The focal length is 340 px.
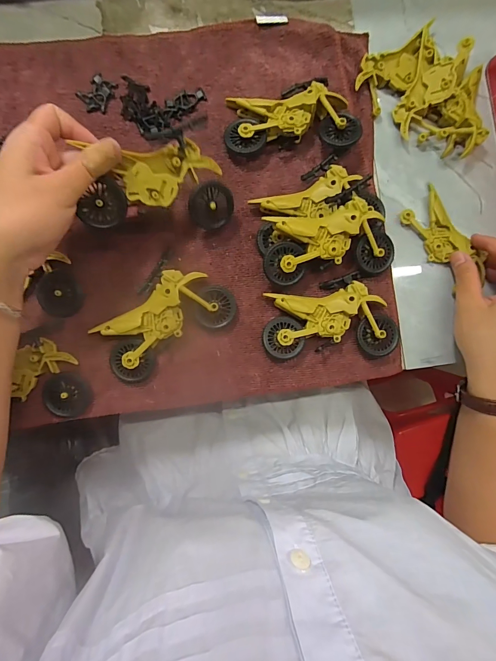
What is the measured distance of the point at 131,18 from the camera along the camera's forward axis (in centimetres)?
31.8

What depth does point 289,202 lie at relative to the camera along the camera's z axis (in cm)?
29.9

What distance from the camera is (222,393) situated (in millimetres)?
304

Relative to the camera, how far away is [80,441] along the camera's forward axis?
541 millimetres

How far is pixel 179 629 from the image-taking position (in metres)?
0.161

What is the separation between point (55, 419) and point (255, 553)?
20.0 cm

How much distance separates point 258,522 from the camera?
0.726 feet

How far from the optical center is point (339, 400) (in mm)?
397

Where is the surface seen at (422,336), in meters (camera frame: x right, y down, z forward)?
(0.168, 0.006, 0.327)

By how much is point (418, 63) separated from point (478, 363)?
0.283m

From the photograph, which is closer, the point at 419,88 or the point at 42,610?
the point at 42,610

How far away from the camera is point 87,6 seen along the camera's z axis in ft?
1.030

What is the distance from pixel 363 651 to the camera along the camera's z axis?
0.506ft

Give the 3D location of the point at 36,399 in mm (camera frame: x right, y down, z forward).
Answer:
(-179, 59, 289)

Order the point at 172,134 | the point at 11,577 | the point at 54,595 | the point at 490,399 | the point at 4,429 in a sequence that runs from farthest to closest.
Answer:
the point at 172,134 → the point at 490,399 → the point at 4,429 → the point at 54,595 → the point at 11,577

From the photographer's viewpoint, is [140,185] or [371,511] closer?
[371,511]

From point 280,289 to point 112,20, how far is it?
29.5cm

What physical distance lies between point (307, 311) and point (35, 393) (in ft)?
0.795

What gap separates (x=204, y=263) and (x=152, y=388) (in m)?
0.121

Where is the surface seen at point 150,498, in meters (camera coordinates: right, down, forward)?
(-0.103, 0.177, 0.358)

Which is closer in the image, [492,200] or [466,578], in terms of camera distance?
[466,578]

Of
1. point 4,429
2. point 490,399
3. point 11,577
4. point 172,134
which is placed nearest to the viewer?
point 11,577

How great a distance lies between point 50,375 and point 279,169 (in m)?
0.275
